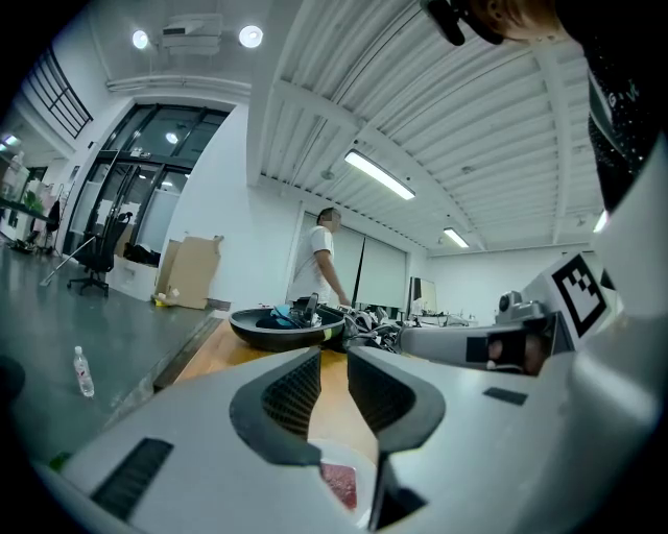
Prompt: Guess how far the spot at (460, 288) is from the lens. Spell it out.
Response: three hundred eighty-two centimetres

Prompt: how far away is the spot at (424, 195) from the spot at (299, 285)
Spell it out.
Response: two hundred sixty-eight centimetres

Prompt: How far away does the spot at (299, 285) sit from the point where this was shot? Spell it out.
Response: one hundred thirty-five centimetres

Prompt: How much more distant from the viewpoint is the spot at (424, 195) than the spot at (308, 324)? Spell it out.
Response: one hundred eighty-nine centimetres

Prompt: Given the spot at (454, 169) and the spot at (466, 219), return the one farther from the camera.
Response: the spot at (466, 219)

Prompt: What's the distance from my viewpoint to the spot at (211, 269)? Spell it out.
Response: two hundred thirty-two centimetres

Prompt: Give an estimate of the distance between the spot at (466, 219) and the spot at (308, 324). Spell it out.
Response: three hundred seventy-one centimetres

